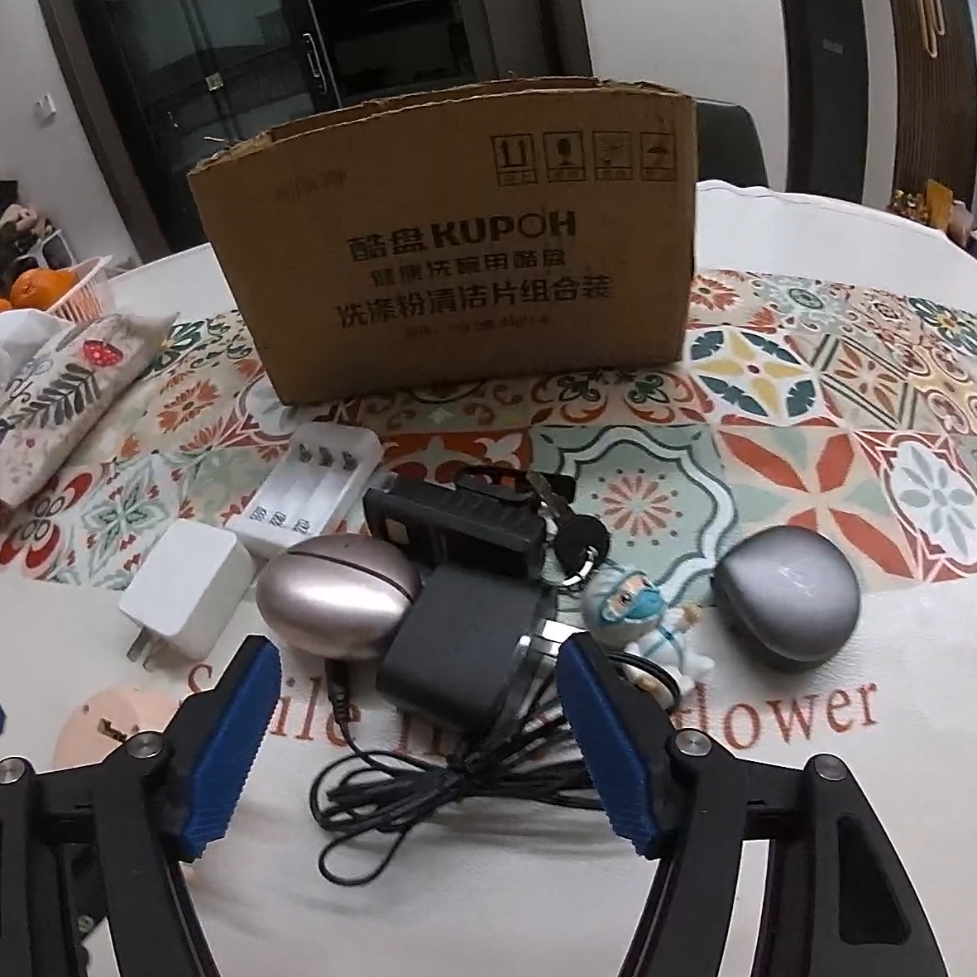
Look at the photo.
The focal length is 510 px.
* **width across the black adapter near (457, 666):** 43 mm
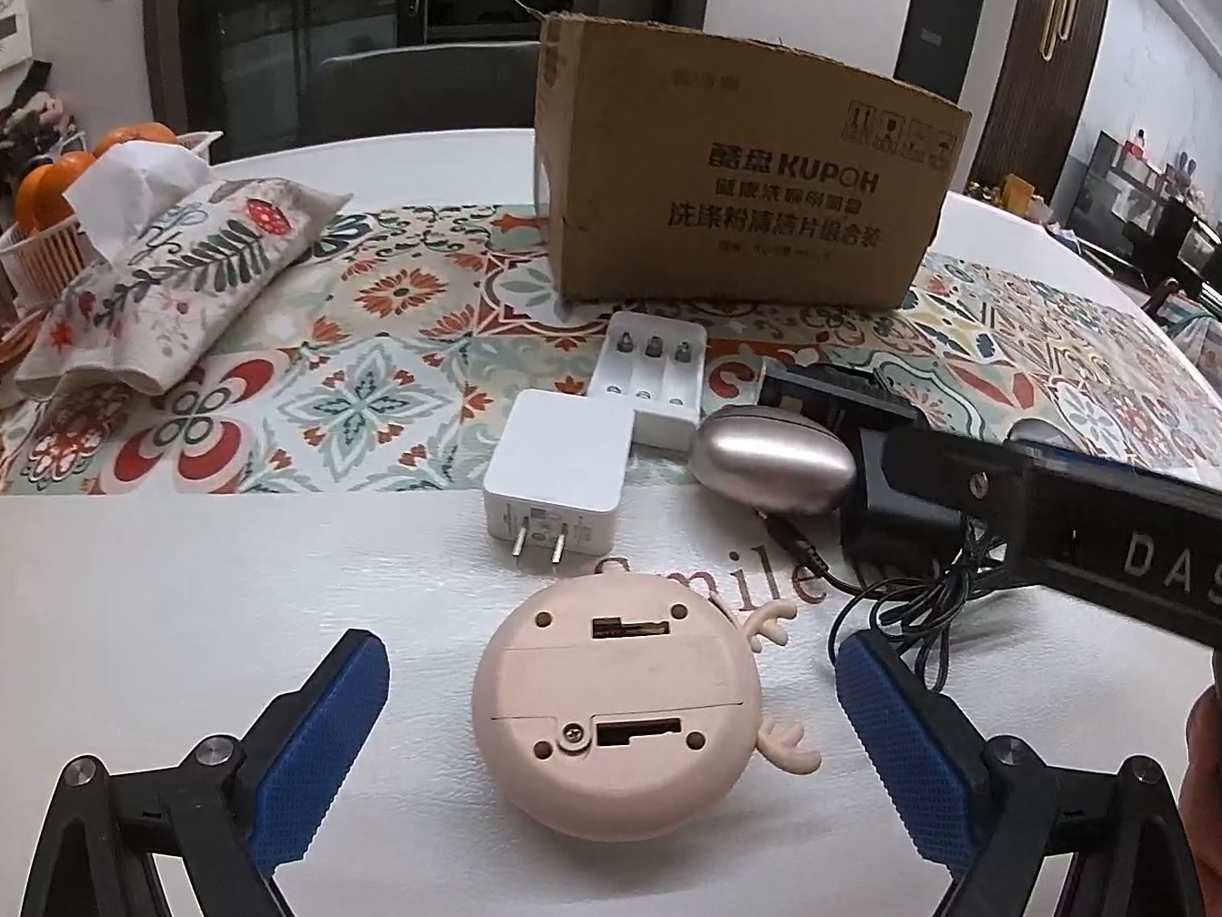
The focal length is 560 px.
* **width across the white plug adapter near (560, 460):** 43 mm
